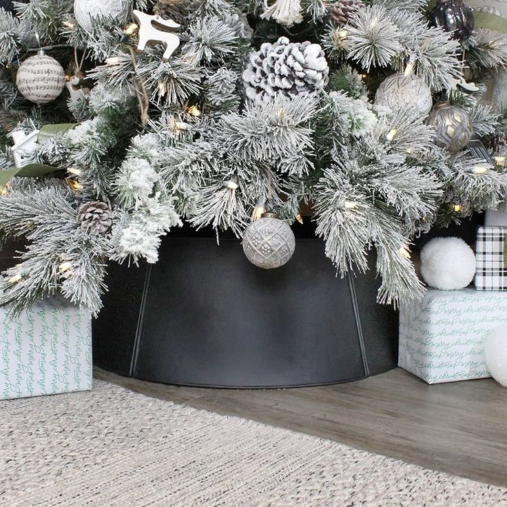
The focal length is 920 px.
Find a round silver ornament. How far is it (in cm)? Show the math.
Location: (268, 242)
Endpoints: (267, 213), (269, 268)
Size in pixels = √((269 − 267)² + (268 − 213)²) = 55 px
Physical size ≈ 9.5 cm
Depth = focal length × physical size ÷ size in pixels = 920 × 9.5 ÷ 55 = 158.9 cm
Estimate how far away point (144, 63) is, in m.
1.61
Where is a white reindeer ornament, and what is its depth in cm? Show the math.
Location: (156, 32)
Endpoints: (132, 12), (176, 48)
Size in pixels = √((176 − 132)² + (48 − 12)²) = 57 px
Physical size ≈ 9.7 cm
Depth = focal length × physical size ÷ size in pixels = 920 × 9.7 ÷ 57 = 156.6 cm
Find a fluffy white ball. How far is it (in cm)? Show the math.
Location: (448, 264)
Endpoints: (421, 251), (473, 275)
Size in pixels = √((473 − 421)² + (275 − 251)²) = 57 px
Physical size ≈ 11.5 cm
Depth = focal length × physical size ÷ size in pixels = 920 × 11.5 ÷ 57 = 185.6 cm
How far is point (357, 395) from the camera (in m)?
1.72
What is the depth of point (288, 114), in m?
1.53
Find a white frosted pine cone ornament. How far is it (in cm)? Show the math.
Location: (284, 70)
Endpoints: (243, 80), (326, 60)
Size in pixels = √((326 − 243)² + (80 − 60)²) = 85 px
Physical size ≈ 14.9 cm
Depth = focal length × physical size ÷ size in pixels = 920 × 14.9 ÷ 85 = 161.3 cm
